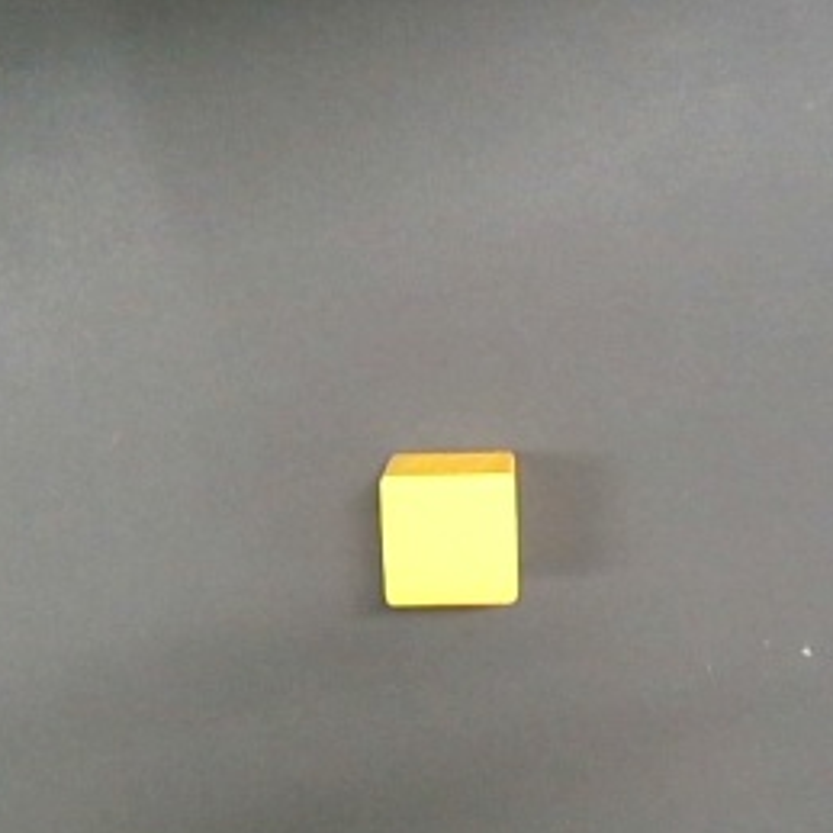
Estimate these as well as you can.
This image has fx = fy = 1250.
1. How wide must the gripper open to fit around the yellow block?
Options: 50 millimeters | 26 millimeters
50 millimeters
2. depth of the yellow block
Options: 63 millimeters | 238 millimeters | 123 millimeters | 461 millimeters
461 millimeters
